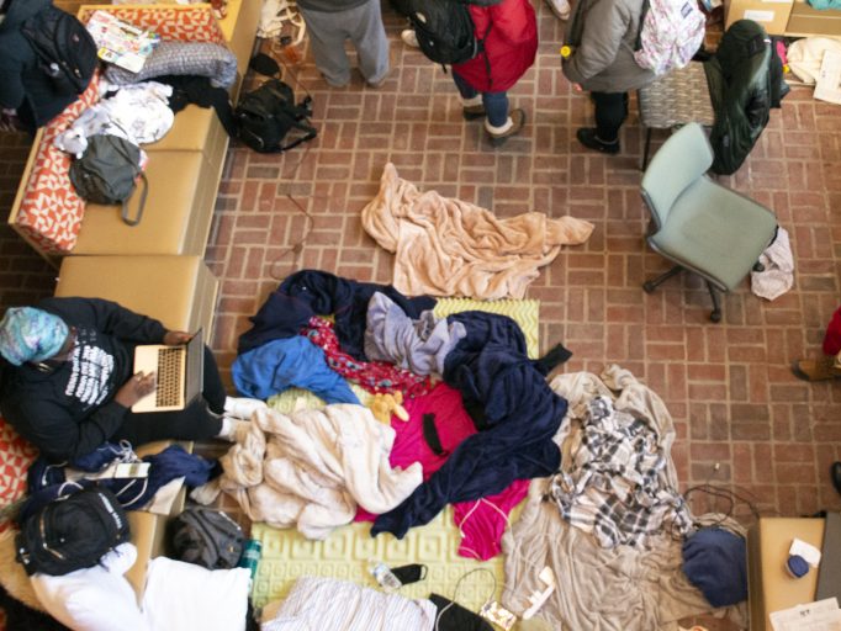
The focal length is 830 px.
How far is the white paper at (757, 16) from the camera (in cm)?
546.1
